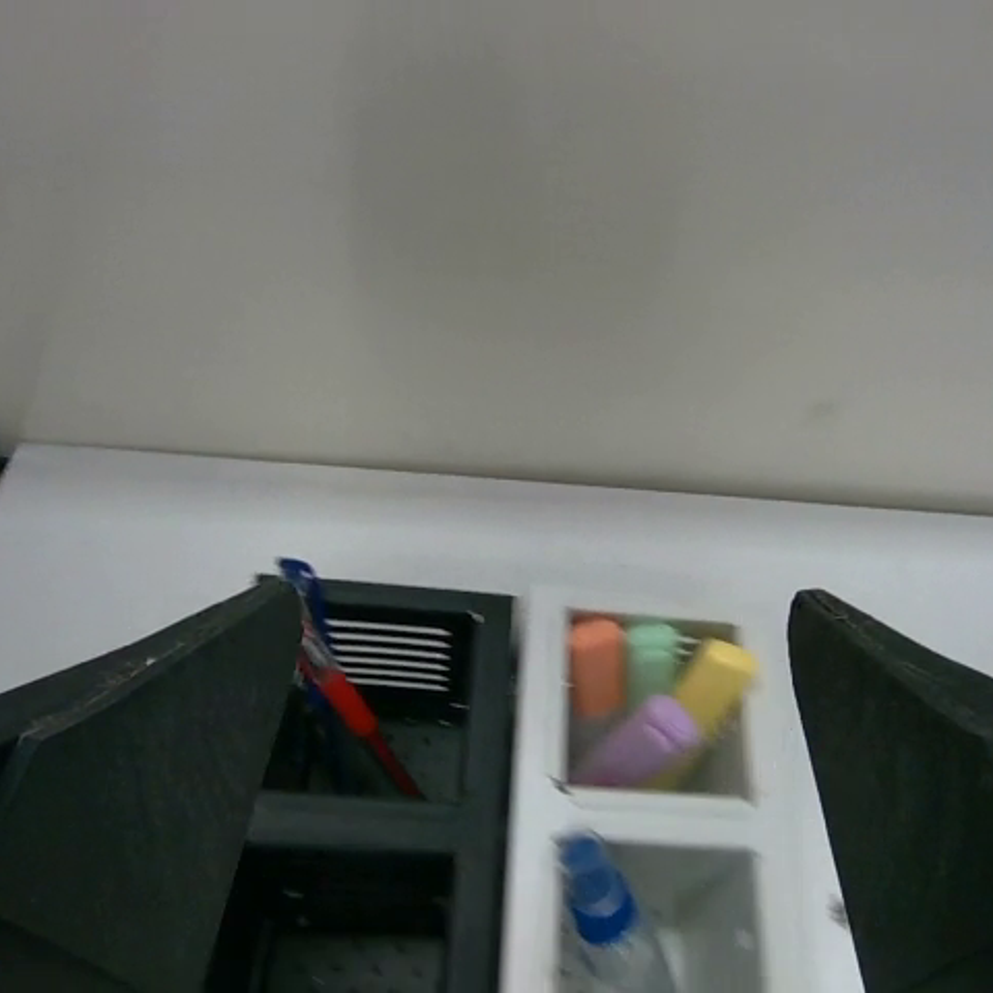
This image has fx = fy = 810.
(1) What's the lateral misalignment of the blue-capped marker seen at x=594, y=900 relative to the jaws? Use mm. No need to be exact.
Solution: 14 millimeters right
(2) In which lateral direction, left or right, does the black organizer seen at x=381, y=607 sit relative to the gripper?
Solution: Left
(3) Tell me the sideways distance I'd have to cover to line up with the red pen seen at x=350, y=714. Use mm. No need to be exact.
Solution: 83 millimeters left
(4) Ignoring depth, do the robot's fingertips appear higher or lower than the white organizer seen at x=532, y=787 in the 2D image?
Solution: Higher
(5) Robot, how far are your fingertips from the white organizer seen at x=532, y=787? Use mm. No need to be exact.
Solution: About 168 millimeters
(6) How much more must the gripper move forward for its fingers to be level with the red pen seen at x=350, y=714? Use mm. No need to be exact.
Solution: About 61 millimeters
